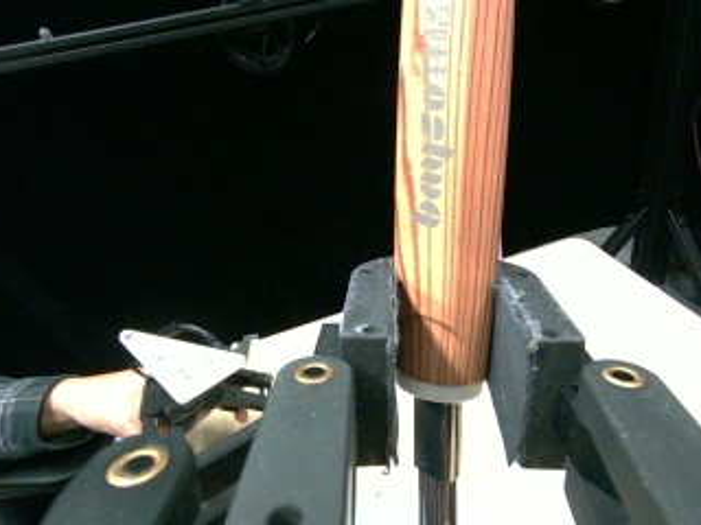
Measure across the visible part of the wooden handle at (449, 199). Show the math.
Actual span ≈ 2.0 cm
Opposite edges: (395, 197), (502, 202)
Span in the image = √((502 − 395)² + (202 − 197)²) = 107 px
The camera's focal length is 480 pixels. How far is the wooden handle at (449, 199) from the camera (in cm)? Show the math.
Depth = focal length × actual span ÷ span in the image = 480 × 2.0 ÷ 107 = 9.0 cm
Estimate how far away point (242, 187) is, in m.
1.15
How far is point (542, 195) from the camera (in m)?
1.45
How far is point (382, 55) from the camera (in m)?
1.08
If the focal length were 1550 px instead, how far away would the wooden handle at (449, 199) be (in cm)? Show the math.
Depth = focal length × actual span ÷ span in the image = 1550 × 2.0 ÷ 107 = 29.0 cm
